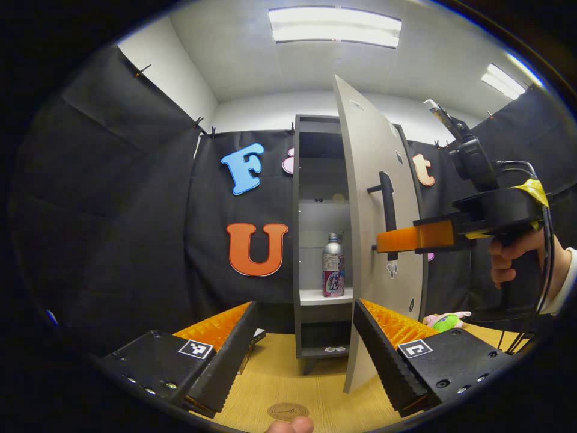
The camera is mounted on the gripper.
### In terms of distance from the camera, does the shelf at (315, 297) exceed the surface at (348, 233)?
No

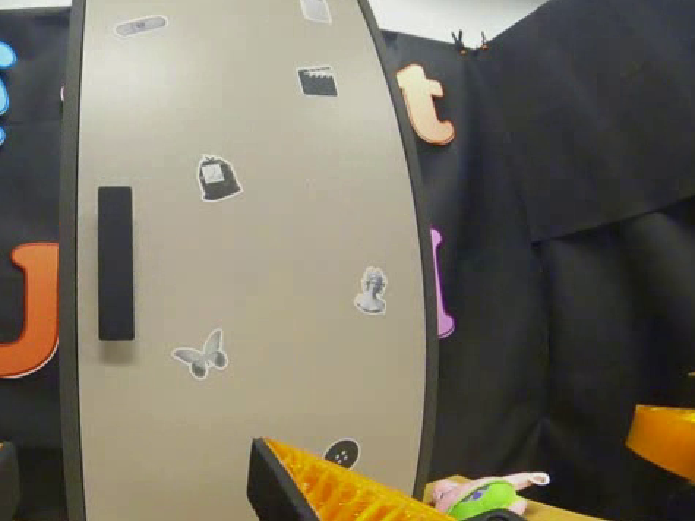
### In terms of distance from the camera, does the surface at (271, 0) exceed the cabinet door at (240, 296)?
Yes

